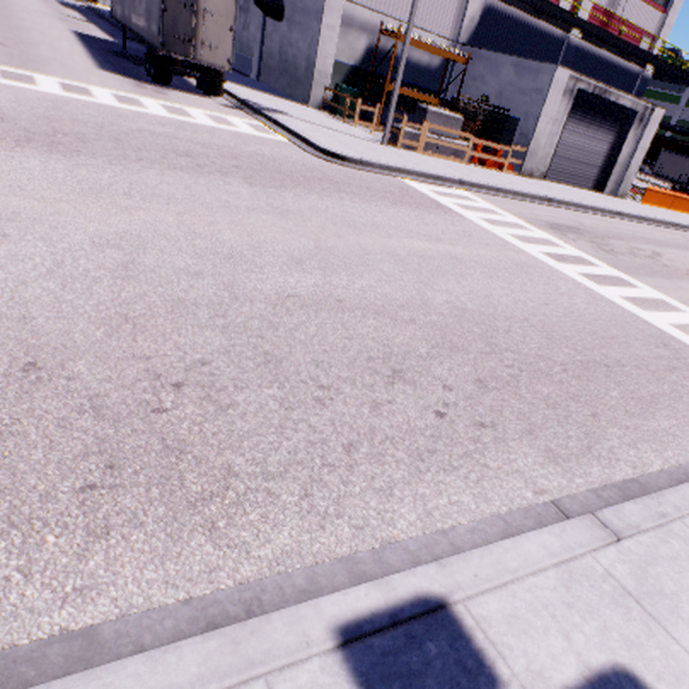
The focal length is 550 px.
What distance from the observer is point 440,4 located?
100ft

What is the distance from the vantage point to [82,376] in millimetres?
5174

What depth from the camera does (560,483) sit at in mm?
5094

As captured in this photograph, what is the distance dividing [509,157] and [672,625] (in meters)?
26.5

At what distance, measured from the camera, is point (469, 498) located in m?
4.62

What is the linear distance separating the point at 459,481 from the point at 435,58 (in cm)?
3210

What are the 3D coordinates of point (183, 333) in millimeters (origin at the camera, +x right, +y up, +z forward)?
(-1707, 79, 6262)

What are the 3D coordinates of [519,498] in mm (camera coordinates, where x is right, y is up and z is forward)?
(1622, -1431, 4754)

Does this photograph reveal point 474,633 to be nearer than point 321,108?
Yes

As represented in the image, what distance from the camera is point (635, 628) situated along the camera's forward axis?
10.8ft

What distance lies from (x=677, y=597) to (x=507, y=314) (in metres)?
6.17

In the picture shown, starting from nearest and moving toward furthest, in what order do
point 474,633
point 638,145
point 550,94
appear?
1. point 474,633
2. point 550,94
3. point 638,145

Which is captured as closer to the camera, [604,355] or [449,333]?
[449,333]

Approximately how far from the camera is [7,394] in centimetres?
474

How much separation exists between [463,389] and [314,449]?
2.37 meters

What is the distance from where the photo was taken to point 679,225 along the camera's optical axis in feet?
92.5

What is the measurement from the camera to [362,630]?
2.94m

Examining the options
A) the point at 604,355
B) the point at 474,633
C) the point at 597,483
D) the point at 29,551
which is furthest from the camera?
the point at 604,355

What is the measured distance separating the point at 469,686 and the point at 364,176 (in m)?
16.6

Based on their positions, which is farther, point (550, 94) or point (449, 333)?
point (550, 94)

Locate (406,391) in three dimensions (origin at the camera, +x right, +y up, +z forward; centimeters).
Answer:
(73, -55, 613)

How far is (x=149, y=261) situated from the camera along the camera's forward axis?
25.7ft

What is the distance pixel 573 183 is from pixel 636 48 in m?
10.7
